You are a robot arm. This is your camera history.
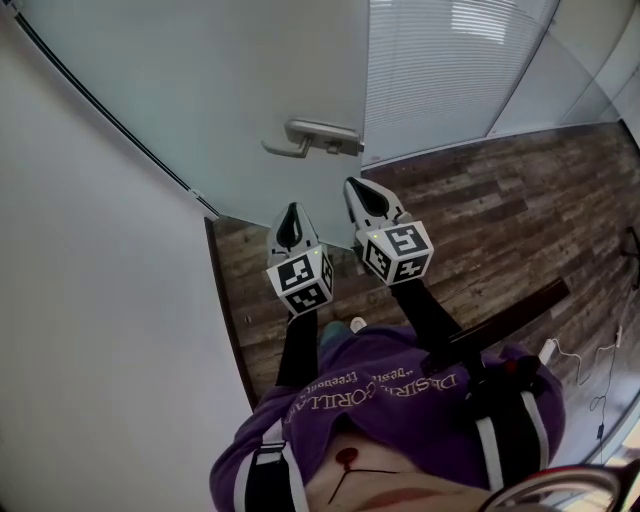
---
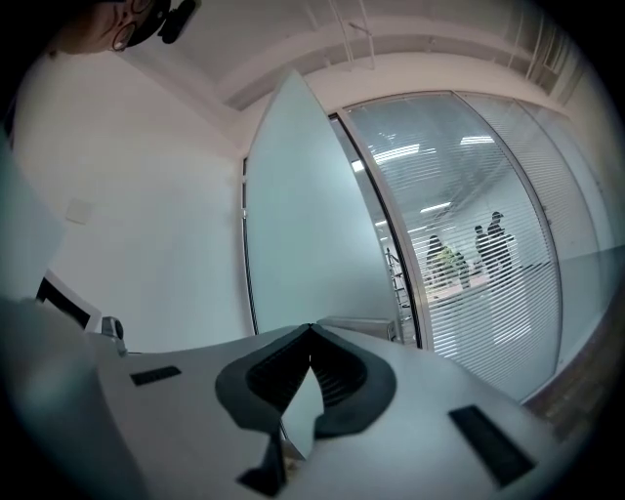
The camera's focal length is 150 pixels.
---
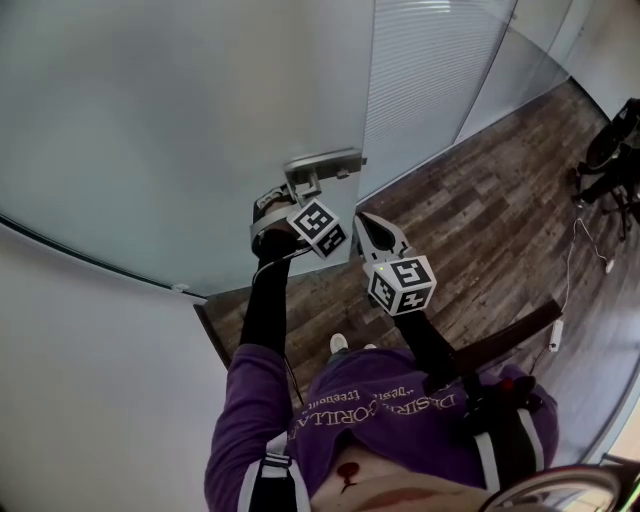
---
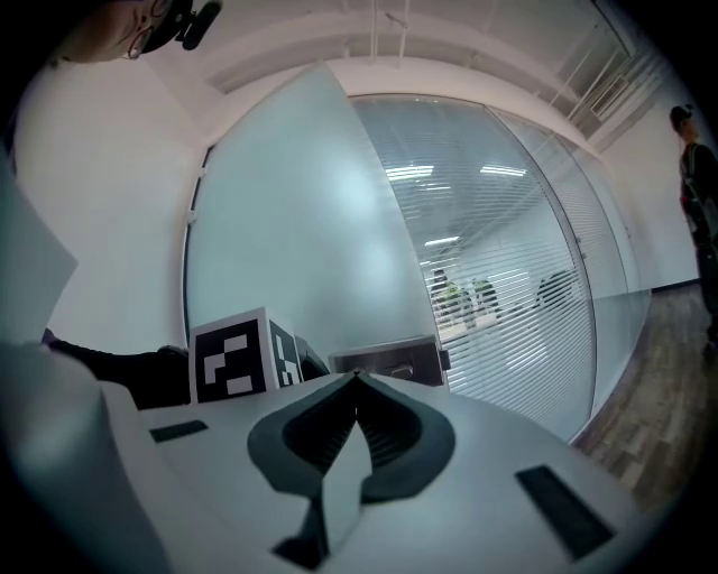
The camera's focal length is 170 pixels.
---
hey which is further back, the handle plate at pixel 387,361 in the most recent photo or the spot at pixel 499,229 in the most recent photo The spot at pixel 499,229 in the most recent photo
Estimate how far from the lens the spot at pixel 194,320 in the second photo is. 55.4 centimetres
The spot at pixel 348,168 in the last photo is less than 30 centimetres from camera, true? No
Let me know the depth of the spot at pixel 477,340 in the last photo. 49.2 centimetres
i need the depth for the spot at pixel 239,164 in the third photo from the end 112.8 centimetres
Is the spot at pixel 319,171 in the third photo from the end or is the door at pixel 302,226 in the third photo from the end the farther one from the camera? The door at pixel 302,226 in the third photo from the end
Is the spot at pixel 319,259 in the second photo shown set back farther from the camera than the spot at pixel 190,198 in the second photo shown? No
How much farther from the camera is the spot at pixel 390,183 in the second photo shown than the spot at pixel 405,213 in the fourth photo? 11.2 centimetres
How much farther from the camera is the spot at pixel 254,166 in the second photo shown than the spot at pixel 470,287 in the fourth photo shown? 37.3 centimetres
